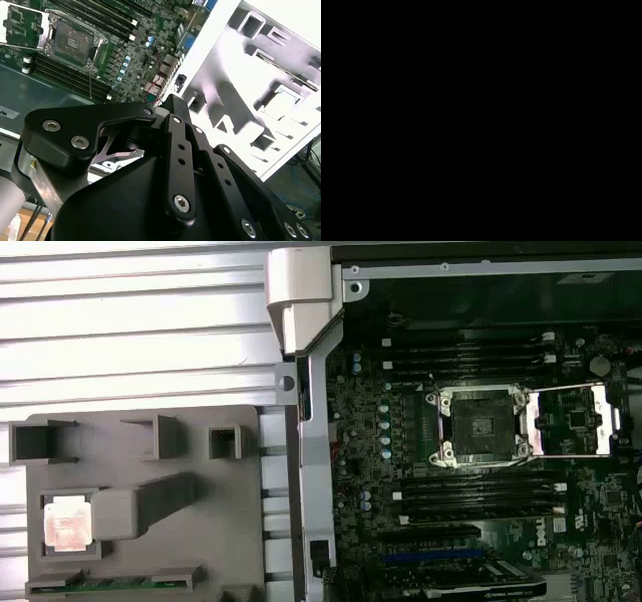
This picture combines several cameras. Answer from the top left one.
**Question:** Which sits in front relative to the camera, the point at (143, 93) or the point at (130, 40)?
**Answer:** the point at (130, 40)

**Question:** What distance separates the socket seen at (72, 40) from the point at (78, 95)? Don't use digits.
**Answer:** ten centimetres

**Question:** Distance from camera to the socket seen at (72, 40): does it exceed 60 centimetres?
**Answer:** no

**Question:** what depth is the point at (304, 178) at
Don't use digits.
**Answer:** one hundred sixty-three centimetres

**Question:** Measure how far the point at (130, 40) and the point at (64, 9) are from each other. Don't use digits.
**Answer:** eleven centimetres

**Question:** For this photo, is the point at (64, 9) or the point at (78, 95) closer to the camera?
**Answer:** the point at (64, 9)

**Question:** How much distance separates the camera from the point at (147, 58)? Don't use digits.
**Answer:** thirty-three centimetres

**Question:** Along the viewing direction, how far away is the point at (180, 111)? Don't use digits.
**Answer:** fifteen centimetres

